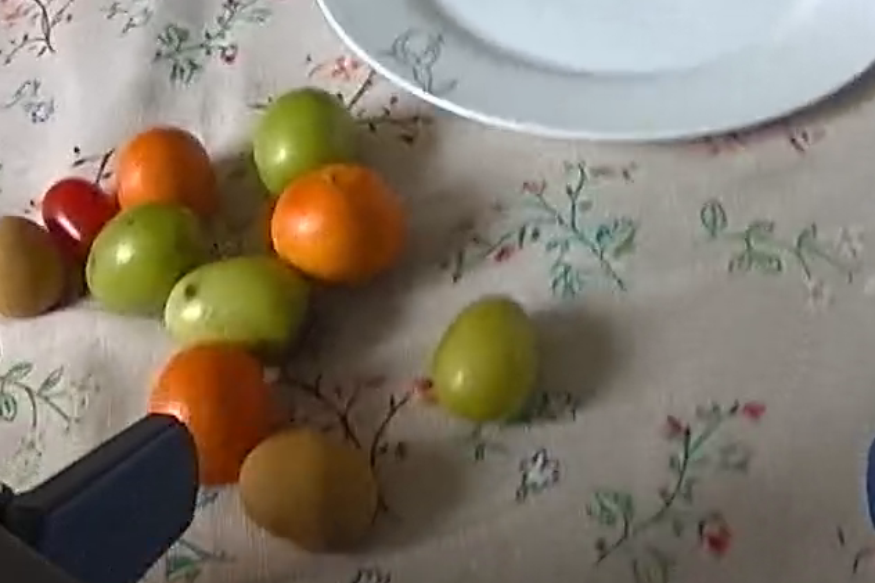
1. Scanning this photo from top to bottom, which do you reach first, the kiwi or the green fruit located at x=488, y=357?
the green fruit
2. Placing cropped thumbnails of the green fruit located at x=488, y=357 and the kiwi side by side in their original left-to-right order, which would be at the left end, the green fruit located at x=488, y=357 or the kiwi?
the kiwi
